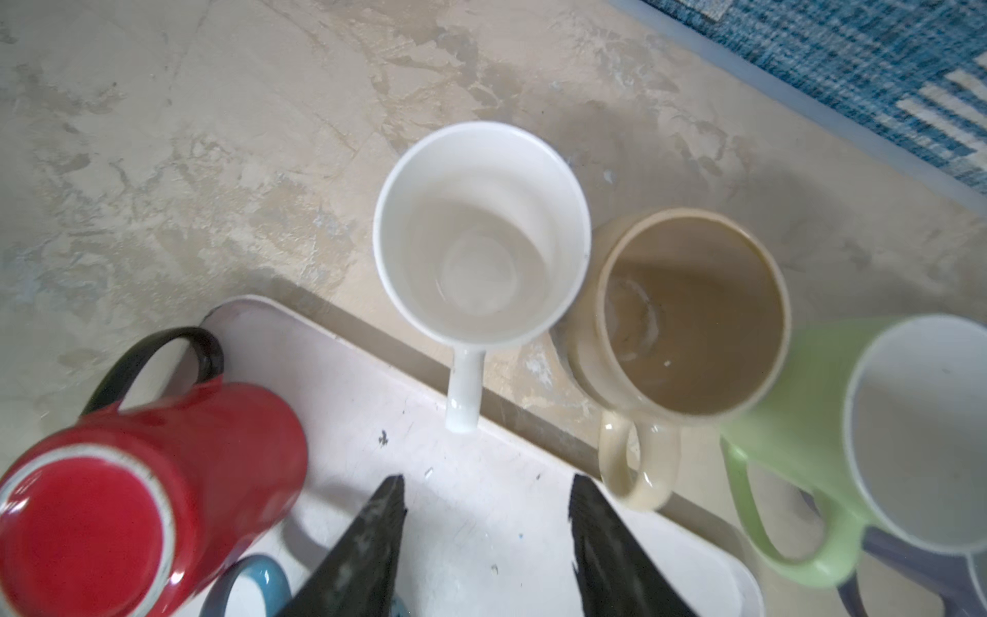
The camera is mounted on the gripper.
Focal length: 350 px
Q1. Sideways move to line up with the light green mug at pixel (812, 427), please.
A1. Close to 13.1 centimetres right.

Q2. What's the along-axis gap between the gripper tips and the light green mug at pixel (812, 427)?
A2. Approximately 4.4 centimetres.

